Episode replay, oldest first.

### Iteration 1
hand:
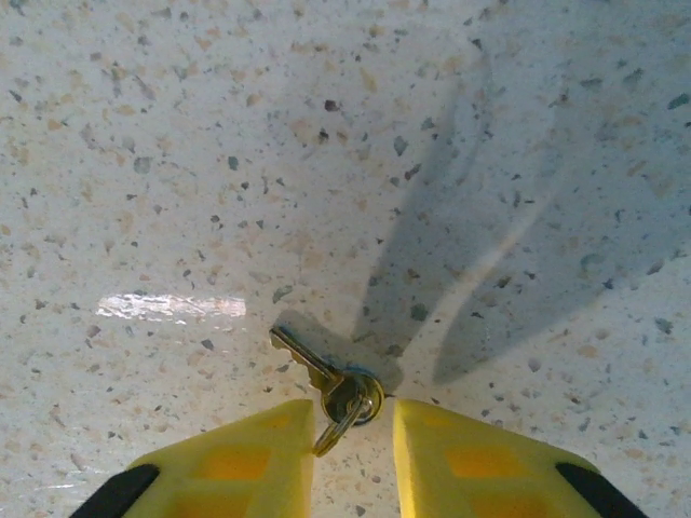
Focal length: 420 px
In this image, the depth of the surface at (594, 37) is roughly 7.0 cm.
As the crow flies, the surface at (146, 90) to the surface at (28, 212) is 3.7 cm.
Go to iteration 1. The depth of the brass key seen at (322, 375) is 9.3 cm.

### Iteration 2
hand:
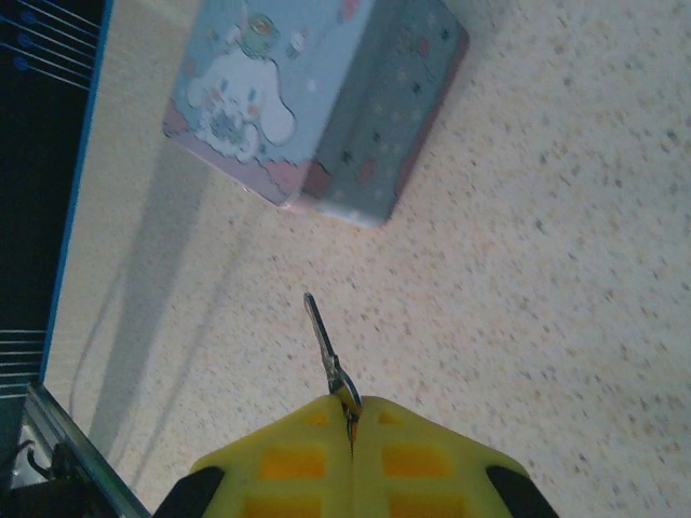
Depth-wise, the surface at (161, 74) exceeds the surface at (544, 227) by 31.7 cm.
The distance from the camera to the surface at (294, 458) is 7.3 cm.
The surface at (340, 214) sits 22.4 cm from the camera.
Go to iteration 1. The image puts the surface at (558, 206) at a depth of 7.9 cm.

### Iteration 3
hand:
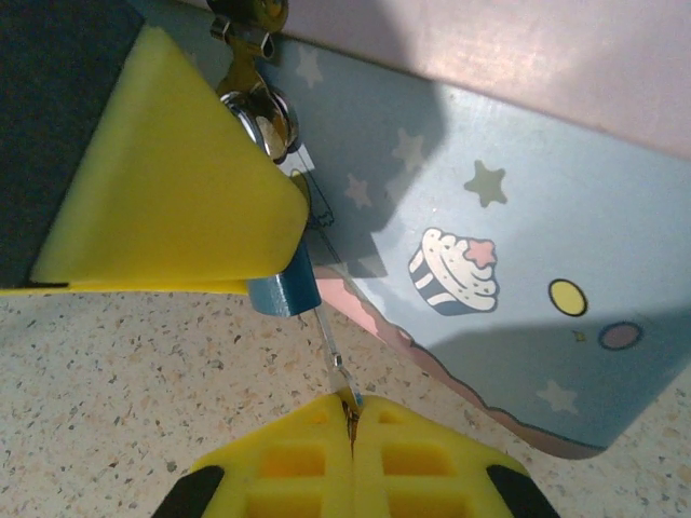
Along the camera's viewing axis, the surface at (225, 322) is 16.9 cm out.
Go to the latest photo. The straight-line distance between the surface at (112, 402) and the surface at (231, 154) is 14.1 cm.
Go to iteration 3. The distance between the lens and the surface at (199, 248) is 6.4 cm.
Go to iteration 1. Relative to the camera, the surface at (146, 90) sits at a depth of 7.6 cm.
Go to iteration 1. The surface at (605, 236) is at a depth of 8.1 cm.
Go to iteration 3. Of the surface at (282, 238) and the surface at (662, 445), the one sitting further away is the surface at (662, 445).
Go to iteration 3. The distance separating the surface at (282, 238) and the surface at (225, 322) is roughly 10.2 cm.
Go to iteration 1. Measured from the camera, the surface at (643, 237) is 8.0 cm away.
